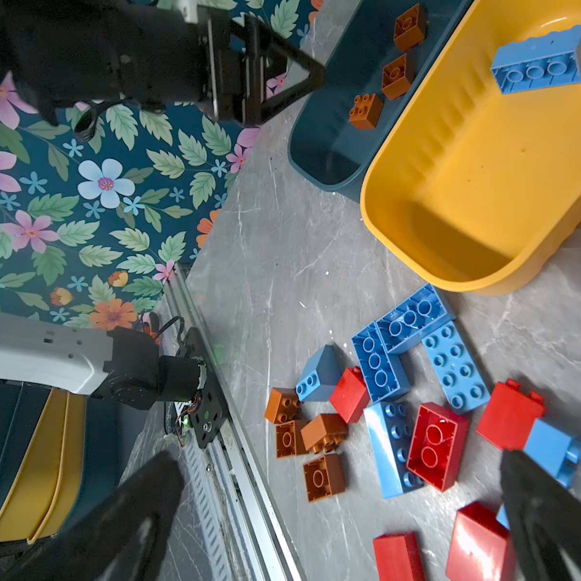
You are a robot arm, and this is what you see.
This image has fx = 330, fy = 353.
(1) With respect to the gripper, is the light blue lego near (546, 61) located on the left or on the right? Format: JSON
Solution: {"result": "right"}
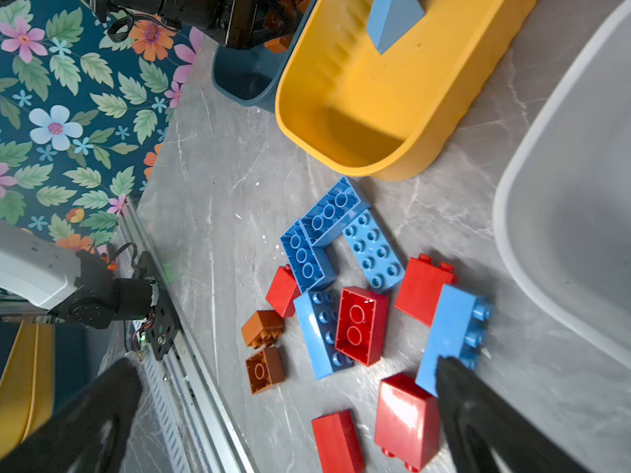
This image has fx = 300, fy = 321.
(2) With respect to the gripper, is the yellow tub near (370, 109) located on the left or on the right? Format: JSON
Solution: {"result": "right"}
